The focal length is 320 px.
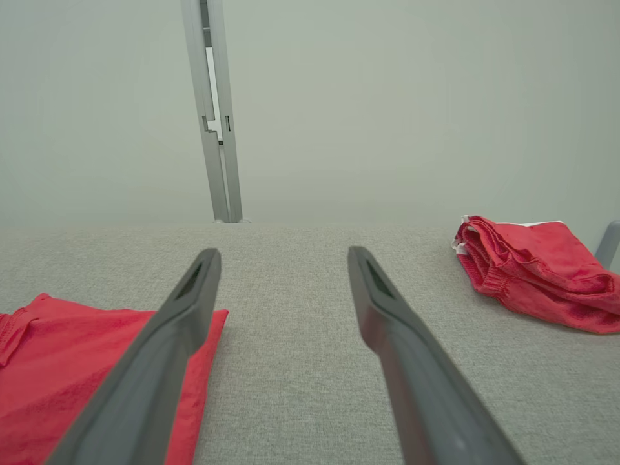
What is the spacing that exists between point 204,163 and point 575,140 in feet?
2.785

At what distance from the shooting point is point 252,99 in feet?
2.314

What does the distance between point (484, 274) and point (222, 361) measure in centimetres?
28.0

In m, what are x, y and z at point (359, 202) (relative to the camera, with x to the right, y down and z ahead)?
(0.120, -0.075, 0.818)

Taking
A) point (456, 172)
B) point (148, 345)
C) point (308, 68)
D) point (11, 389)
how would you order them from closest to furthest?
point (148, 345), point (11, 389), point (308, 68), point (456, 172)

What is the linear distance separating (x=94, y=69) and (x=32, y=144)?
0.282 meters

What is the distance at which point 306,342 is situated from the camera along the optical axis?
10.96 inches

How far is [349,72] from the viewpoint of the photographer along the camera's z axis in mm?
684

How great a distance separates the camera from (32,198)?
80.0cm

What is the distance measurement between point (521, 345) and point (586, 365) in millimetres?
47

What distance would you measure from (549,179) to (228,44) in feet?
2.592

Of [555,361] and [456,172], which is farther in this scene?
[456,172]

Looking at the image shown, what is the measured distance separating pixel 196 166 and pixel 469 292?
0.654 metres

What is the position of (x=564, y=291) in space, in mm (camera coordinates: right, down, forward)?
(226, 53, 307)

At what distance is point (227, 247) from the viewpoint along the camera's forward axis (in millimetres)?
420

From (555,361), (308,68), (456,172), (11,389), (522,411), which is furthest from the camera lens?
(456,172)

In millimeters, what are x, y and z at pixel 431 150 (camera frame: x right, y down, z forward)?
(274, -187, 764)

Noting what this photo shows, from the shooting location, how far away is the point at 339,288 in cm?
34.7

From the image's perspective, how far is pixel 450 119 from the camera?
73.3cm

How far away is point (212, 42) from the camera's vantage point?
65.6 cm

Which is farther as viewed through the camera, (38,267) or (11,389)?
(38,267)

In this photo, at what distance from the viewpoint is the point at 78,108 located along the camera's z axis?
69.9 centimetres
